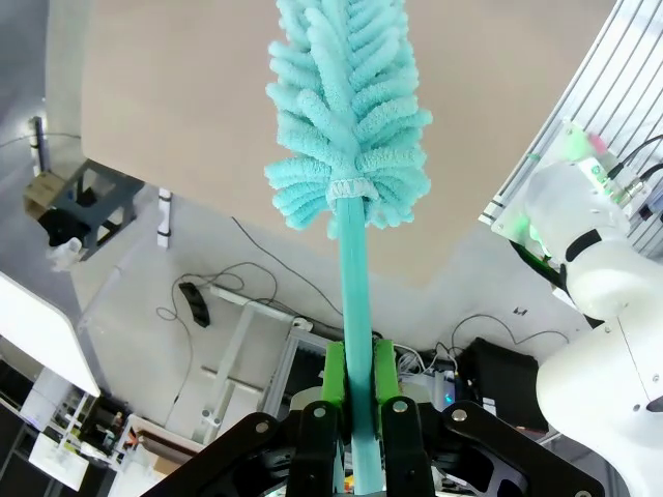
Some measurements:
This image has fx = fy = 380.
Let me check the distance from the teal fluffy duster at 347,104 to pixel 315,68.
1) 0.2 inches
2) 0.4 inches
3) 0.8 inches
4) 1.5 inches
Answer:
3)
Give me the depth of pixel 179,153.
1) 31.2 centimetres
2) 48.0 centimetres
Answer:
2)
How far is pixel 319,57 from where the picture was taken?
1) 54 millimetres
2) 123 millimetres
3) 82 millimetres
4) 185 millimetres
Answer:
2)
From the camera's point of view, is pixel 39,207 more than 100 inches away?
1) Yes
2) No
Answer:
2)
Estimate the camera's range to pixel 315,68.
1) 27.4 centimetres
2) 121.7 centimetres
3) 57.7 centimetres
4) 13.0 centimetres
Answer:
4)
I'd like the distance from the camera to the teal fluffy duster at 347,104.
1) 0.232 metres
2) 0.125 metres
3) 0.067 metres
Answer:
2)
